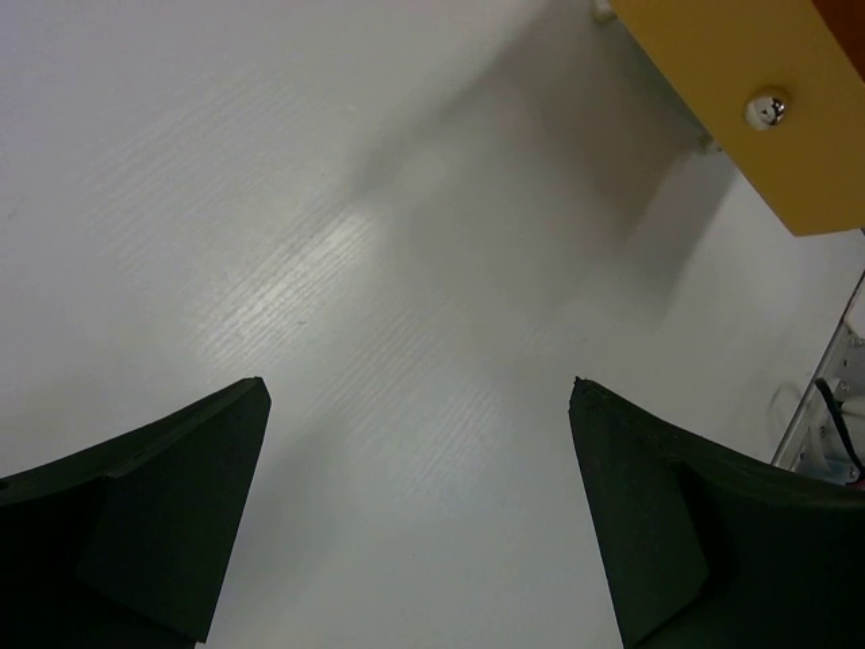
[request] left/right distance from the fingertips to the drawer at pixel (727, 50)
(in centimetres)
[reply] 16.8 cm right
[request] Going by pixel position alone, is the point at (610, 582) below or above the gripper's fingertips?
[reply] below
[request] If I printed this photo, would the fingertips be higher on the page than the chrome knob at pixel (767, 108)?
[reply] no
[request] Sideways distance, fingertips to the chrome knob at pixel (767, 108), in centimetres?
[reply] 19.1 cm right
